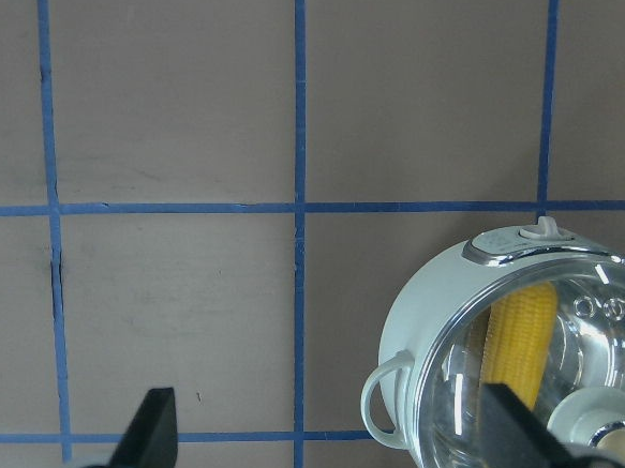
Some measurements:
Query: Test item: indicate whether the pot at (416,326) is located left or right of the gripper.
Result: Right
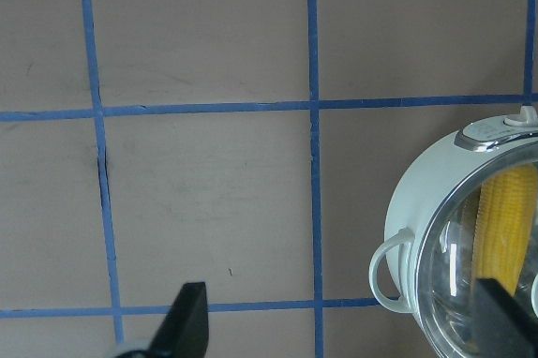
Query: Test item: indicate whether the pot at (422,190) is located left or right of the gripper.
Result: Right
